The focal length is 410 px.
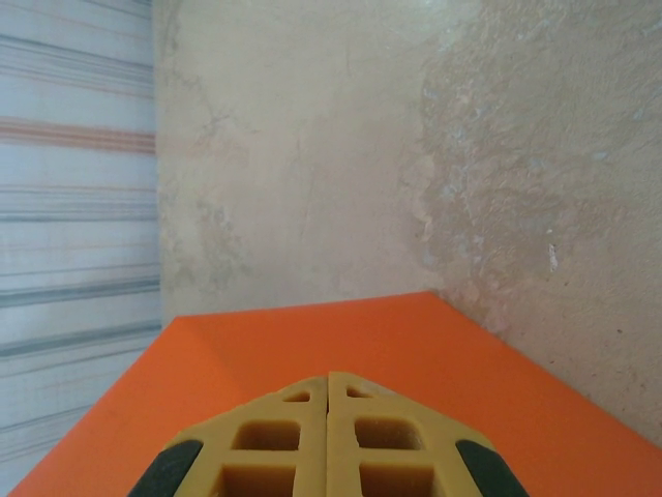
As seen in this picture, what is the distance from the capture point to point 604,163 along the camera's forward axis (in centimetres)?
16.7

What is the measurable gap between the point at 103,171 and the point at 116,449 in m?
0.594

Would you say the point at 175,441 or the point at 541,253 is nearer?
the point at 175,441

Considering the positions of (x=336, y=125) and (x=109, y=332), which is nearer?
(x=336, y=125)

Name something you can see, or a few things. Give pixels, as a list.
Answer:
- flat orange sheet (310, 338)

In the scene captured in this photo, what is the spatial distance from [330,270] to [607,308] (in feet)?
0.591

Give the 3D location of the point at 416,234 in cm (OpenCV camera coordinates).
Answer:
(5.2, -0.7, 24.3)

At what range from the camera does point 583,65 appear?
6.71 inches

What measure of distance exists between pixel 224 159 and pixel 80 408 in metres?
0.470

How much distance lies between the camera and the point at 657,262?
15.5 cm

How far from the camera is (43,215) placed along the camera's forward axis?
0.561 m

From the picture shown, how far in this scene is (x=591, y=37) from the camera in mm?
168

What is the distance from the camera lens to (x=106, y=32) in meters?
0.584

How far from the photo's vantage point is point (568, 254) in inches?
7.05

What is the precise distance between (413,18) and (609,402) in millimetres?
220

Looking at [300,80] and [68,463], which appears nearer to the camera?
[68,463]

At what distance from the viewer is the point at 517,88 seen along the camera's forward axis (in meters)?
0.192

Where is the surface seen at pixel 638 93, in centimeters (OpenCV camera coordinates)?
(12.0, -5.9, 15.7)
